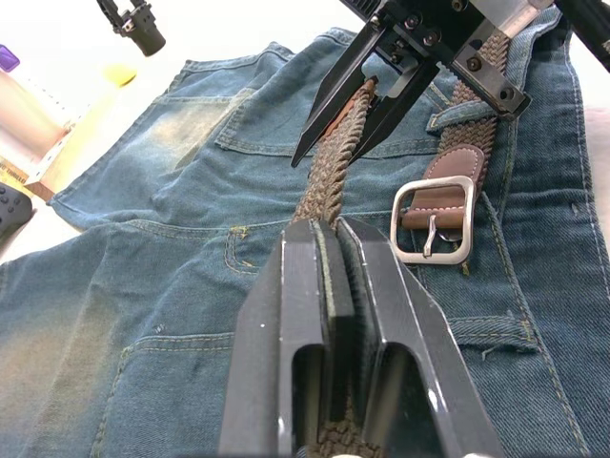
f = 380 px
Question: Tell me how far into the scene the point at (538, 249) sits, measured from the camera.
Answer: Estimated at 17.4 cm.

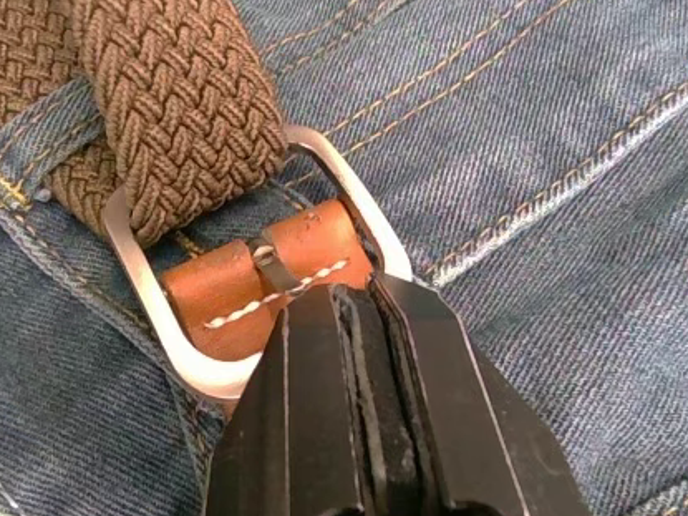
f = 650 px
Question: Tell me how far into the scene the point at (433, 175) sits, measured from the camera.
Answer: Estimated at 13.3 cm.

